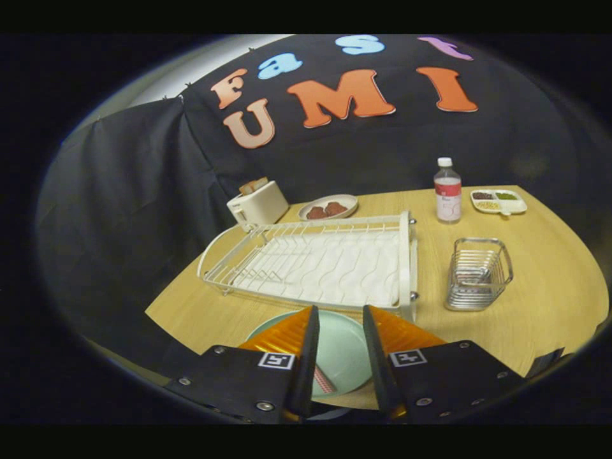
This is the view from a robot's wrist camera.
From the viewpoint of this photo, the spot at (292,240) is 56cm away.
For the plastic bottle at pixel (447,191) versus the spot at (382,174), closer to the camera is the plastic bottle at pixel (447,191).
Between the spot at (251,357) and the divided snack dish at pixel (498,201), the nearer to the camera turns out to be the spot at (251,357).
